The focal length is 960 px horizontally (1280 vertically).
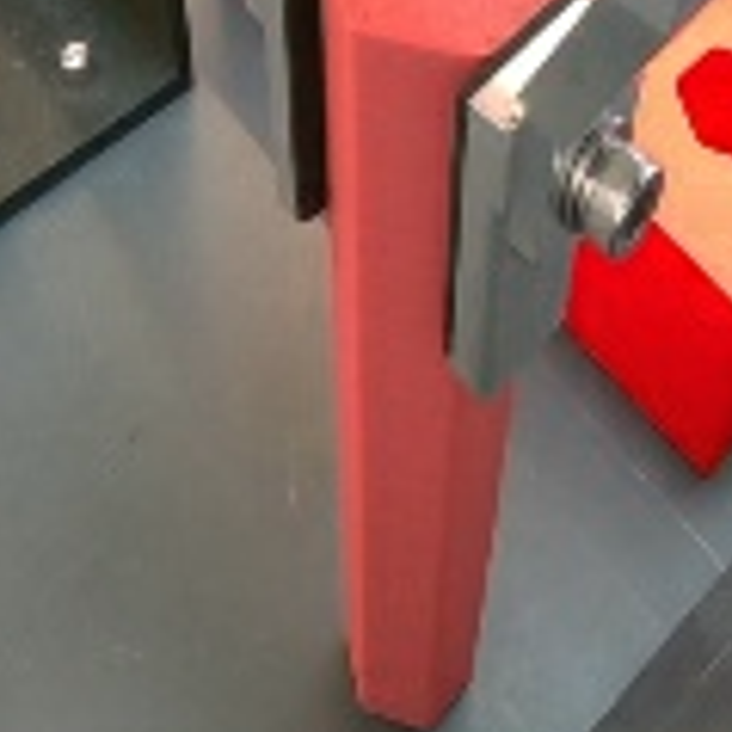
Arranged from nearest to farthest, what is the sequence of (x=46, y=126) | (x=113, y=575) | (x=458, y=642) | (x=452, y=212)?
1. (x=452, y=212)
2. (x=458, y=642)
3. (x=113, y=575)
4. (x=46, y=126)

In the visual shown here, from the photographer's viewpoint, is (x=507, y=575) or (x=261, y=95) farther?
(x=261, y=95)

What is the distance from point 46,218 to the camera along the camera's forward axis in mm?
306

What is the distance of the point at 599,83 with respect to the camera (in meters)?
0.111

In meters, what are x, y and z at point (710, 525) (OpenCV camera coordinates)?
(0.094, 0.033, 0.259)

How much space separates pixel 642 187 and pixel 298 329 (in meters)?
0.184

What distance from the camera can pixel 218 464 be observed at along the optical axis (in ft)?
0.871

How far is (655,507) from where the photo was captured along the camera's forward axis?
0.856 ft

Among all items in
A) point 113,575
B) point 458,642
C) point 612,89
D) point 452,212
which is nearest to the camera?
point 612,89

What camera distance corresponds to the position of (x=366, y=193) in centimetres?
13.6

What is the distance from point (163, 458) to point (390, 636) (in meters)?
0.087

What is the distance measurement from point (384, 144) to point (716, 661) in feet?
0.449

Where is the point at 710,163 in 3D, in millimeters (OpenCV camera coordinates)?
(90, -39, 251)

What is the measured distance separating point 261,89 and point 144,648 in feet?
0.515

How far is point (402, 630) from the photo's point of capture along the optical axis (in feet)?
0.678

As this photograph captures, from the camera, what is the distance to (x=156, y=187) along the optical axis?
312 mm

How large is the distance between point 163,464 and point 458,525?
109 millimetres

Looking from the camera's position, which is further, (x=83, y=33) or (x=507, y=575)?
(x=83, y=33)

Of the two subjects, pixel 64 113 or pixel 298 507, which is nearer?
pixel 298 507

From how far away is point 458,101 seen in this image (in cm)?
12.3

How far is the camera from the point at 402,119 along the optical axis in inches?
5.00

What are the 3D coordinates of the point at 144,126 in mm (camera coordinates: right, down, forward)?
(-74, -60, 325)

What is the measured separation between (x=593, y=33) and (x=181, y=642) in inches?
6.73
